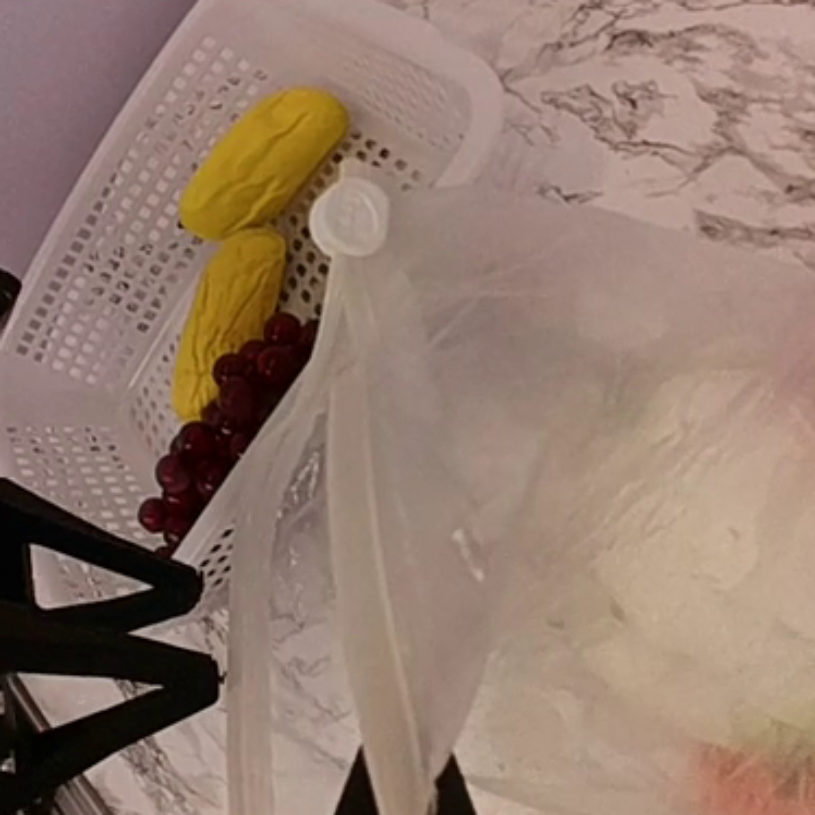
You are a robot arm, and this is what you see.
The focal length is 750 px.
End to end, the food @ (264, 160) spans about 11 centimetres.
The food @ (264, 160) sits 43 centimetres from the camera.
